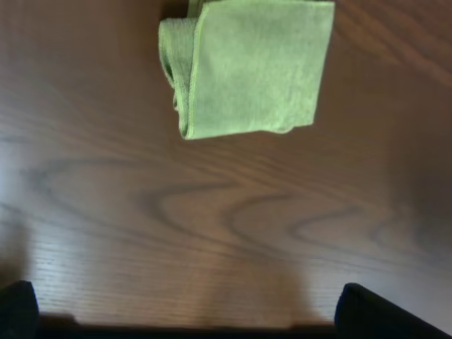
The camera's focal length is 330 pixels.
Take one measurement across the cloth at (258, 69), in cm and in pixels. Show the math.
Physical size ≈ 14.9 cm
Opposite edges: (164, 69), (322, 69)
Apparent size = 322 - 164 = 158 px
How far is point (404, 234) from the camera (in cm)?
48.9
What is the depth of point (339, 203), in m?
0.430
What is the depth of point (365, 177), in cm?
42.8
